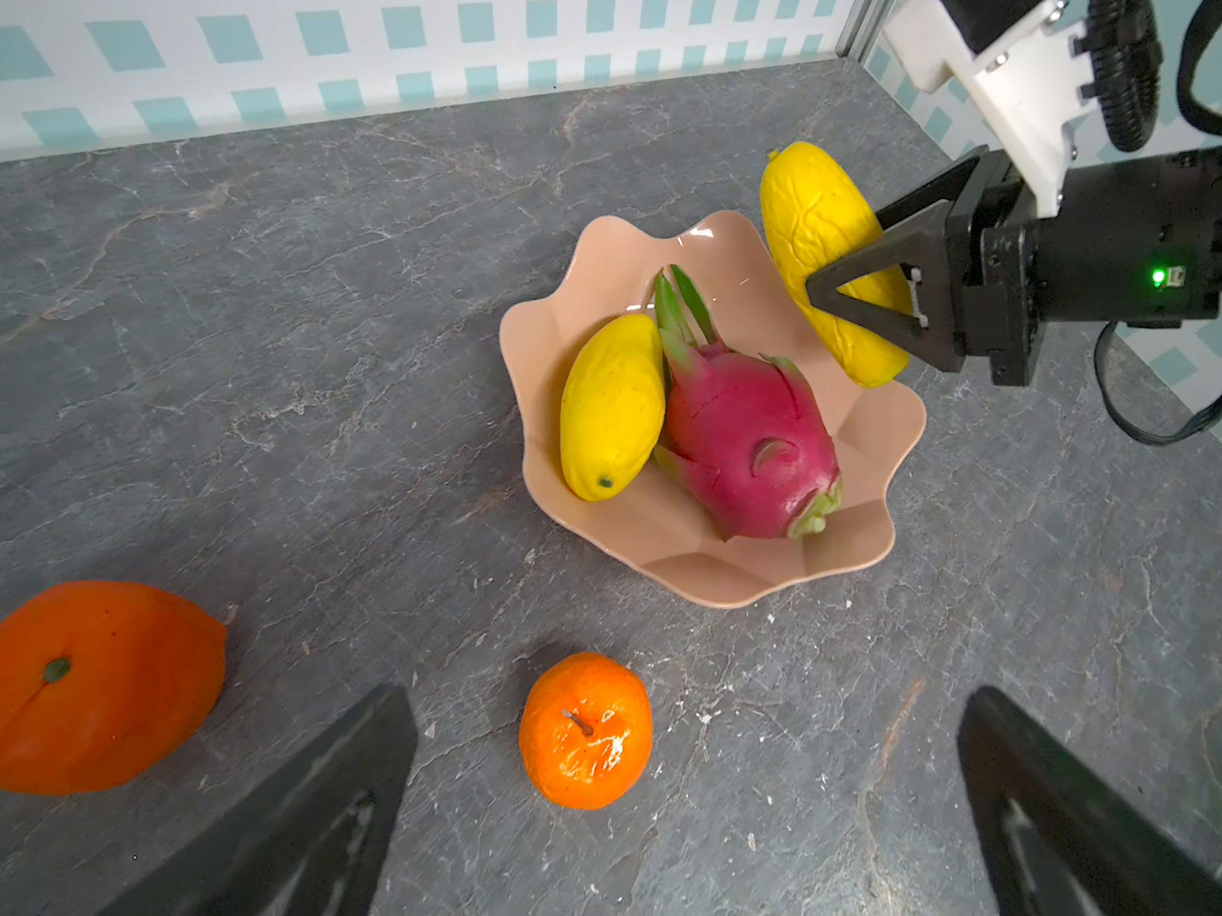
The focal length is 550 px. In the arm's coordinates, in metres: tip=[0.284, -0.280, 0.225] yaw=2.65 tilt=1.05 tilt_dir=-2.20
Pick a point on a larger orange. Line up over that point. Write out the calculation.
Larger orange: pixel (77, 687)
Going straight down, the gripper lands at: (583, 764)
Gap right in the picture ≈ -0.180 m
Gap up in the picture ≈ 0.021 m
Picture right, in the arm's axes = (cos(yaw), sin(yaw)) = (cos(2.65), sin(2.65)) = (-0.882, 0.472)
Picture up, in the arm's axes = (-sin(yaw), cos(yaw)) = (-0.472, -0.882)
Move = gap right × picture right + gap up × picture up = -0.180 × (-0.882, 0.472) + 0.021 × (-0.472, -0.882) = (0.149, -0.103) m
Target = tip + move = (0.284, -0.280) + (0.149, -0.103) = (0.433, -0.383) m
Distance to move = √(0.149² + (-0.103)²) = 0.181 m
Lined up before the move (within 0.02 m)? 0.181 ≥ 0.02, so no
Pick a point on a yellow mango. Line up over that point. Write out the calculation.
Yellow mango: pixel (815, 222)
Going straight down, the gripper lands at: (583, 764)
Gap right in the picture ≈ 0.085 m
Gap up in the picture ≈ 0.206 m
Picture right, in the arm's axes = (cos(yaw), sin(yaw)) = (cos(2.65), sin(2.65)) = (-0.882, 0.472)
Picture up, in the arm's axes = (-sin(yaw), cos(yaw)) = (-0.472, -0.882)
Move = gap right × picture right + gap up × picture up = 0.085 × (-0.882, 0.472) + 0.206 × (-0.472, -0.882) = (-0.172, -0.142) m
Target = tip + move = (0.284, -0.280) + (-0.172, -0.142) = (0.112, -0.422) m
Distance to move = √((-0.172)² + (-0.142)²) = 0.223 m
Lined up before the move (within 0.02 m)? 0.223 ≥ 0.02, so no
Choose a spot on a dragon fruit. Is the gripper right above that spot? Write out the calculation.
Dragon fruit: pixel (745, 435)
Going straight down, the gripper lands at: (583, 764)
Gap right in the picture ≈ 0.065 m
Gap up in the picture ≈ 0.130 m
Picture right, in the arm's axes = (cos(yaw), sin(yaw)) = (cos(2.65), sin(2.65)) = (-0.882, 0.472)
Picture up, in the arm's axes = (-sin(yaw), cos(yaw)) = (-0.472, -0.882)
Move = gap right × picture right + gap up × picture up = 0.065 × (-0.882, 0.472) + 0.130 × (-0.472, -0.882) = (-0.119, -0.084) m
Target = tip + move = (0.284, -0.280) + (-0.119, -0.084) = (0.165, -0.364) m
Distance to move = √((-0.119)² + (-0.084)²) = 0.146 m
Lined up (within 0.02 m)? 0.146 ≥ 0.02, so no
